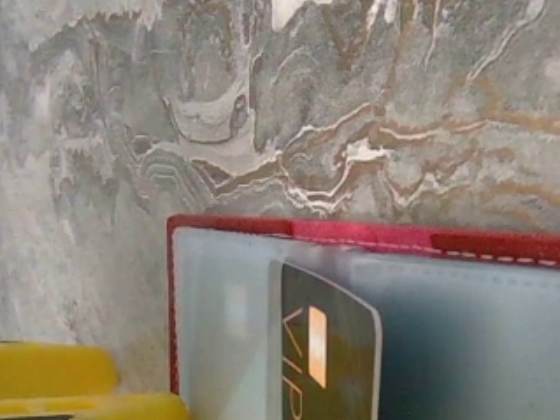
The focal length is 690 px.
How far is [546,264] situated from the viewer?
0.251 ft

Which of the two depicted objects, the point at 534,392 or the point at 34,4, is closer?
the point at 534,392

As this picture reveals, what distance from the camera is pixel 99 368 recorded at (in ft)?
0.79

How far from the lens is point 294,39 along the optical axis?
0.13 m

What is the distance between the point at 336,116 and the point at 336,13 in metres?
0.02

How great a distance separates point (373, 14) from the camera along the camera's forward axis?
107 mm

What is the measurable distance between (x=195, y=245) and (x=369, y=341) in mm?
84

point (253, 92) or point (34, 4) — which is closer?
point (253, 92)

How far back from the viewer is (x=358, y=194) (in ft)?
0.37

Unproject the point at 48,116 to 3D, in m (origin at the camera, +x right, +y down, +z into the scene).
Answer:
(-0.101, -0.040, 0.320)

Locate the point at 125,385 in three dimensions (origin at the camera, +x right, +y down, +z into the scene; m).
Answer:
(-0.053, 0.061, 0.238)

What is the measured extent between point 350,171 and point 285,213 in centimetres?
2.4

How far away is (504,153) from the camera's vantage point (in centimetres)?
8.4

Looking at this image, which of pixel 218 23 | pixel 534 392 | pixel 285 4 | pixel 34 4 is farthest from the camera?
pixel 34 4

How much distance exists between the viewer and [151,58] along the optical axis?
196mm

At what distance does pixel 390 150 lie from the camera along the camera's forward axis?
104 mm

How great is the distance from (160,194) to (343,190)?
0.09 metres

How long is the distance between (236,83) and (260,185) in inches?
0.92

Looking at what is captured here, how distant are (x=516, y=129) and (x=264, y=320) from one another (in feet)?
0.23

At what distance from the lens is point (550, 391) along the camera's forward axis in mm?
72

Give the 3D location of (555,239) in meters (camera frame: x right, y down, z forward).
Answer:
(0.032, 0.003, 0.076)

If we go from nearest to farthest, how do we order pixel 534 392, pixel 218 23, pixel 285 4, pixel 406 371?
pixel 534 392, pixel 406 371, pixel 285 4, pixel 218 23
